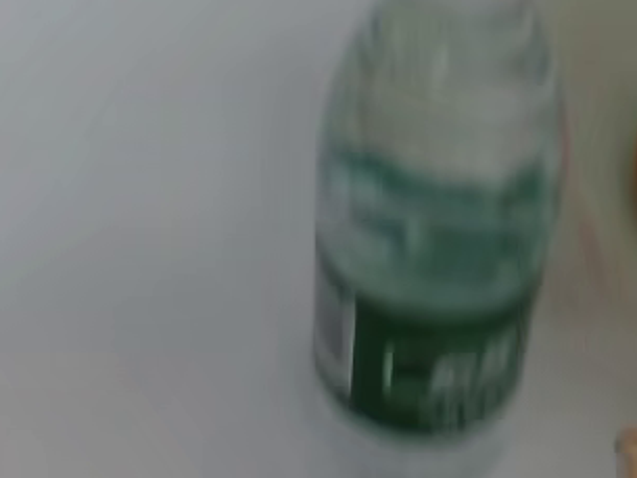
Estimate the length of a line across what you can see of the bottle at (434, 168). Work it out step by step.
Actual size ≈ 5.6 cm
Edge pixels: (319, 163), (561, 174)
Size in pixels = √((561 − 319)² + (174 − 163)²) = 242 px
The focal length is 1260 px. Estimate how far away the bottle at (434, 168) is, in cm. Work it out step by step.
Depth = focal length × actual size ÷ size in pixels = 1260 × 5.6 ÷ 242 = 29.2 cm
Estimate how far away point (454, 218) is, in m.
0.283
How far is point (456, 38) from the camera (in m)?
0.261
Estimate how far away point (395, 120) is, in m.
0.273
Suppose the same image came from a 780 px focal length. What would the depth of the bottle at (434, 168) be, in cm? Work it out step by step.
Depth = focal length × actual size ÷ size in pixels = 780 × 5.6 ÷ 242 = 18.0 cm
